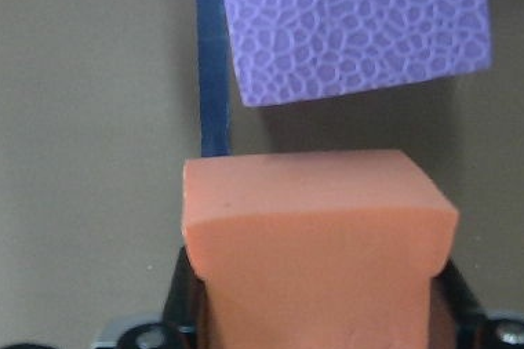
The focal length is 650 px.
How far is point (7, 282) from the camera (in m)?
0.232
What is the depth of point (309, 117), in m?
0.218
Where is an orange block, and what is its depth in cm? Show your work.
Position in the image: (316, 248)
Edges: (207, 302), (428, 302)
Size in pixels = 428 - 207 = 221 px
Physical size ≈ 4.7 cm
Distance from the camera = focal length * physical size / size in pixels = 650 * 4.7 / 221 = 13.8 cm
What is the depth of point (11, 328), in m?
0.236
